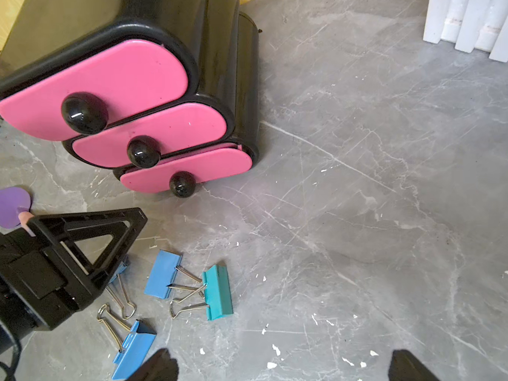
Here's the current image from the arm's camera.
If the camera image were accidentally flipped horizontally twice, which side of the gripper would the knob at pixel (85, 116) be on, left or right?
Left.
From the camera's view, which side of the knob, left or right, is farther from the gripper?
Left.
